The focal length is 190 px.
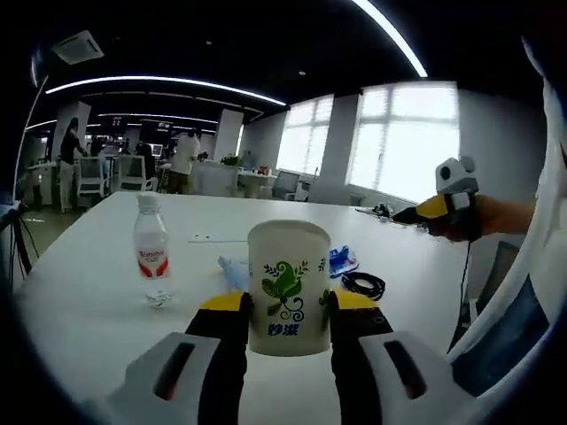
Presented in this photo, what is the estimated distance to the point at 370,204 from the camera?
259.2 cm

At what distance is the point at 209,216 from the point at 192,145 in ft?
7.259

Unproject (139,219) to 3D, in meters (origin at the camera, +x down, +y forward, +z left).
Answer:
(0.011, 0.186, 0.195)

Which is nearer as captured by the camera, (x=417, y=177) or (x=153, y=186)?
(x=417, y=177)

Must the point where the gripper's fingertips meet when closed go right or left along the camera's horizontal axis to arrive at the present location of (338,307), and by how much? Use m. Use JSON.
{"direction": "right", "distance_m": 0.028}

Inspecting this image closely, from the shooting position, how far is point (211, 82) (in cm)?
313.8

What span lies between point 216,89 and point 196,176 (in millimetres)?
3893

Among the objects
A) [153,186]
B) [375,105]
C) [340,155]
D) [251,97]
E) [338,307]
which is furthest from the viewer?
[251,97]

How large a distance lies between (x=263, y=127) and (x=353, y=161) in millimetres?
4009

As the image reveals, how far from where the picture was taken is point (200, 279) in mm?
320

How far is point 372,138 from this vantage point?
258.4 cm

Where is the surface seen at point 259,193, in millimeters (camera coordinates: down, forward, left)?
(-324, 3472, 570)

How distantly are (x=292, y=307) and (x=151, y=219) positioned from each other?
0.211 metres

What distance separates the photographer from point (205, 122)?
5.177 metres

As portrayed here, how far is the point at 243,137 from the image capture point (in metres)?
6.434

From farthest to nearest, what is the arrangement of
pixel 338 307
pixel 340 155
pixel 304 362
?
pixel 340 155, pixel 304 362, pixel 338 307

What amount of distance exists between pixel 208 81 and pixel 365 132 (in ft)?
11.174

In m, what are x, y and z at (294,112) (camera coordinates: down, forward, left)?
(-2.547, 4.401, -0.131)

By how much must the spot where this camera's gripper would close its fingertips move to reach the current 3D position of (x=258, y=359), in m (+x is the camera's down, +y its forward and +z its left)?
(0.140, 0.058, 0.038)

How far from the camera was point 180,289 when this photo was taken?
0.896 feet

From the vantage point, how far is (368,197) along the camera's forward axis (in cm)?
263.9

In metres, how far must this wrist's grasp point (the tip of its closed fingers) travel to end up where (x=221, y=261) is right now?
0.268

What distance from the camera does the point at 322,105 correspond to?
3551mm

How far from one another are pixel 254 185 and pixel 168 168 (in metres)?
1.749

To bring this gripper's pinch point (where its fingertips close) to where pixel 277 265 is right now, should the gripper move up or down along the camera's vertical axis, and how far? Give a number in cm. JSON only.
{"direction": "up", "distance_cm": 2.0}

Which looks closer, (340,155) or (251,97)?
(340,155)
